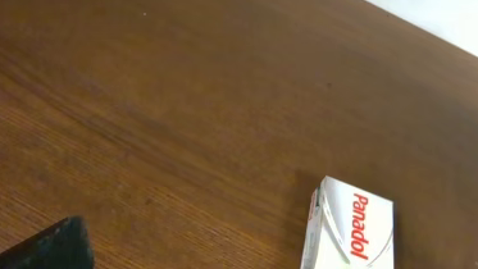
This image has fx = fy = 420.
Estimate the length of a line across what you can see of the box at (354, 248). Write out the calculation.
True span ≈ 5.4 cm
Edges: (304, 248), (392, 248)
Span in pixels = 392 − 304 = 88 px
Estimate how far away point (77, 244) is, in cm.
9.0
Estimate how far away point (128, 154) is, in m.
0.271
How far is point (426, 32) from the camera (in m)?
0.599
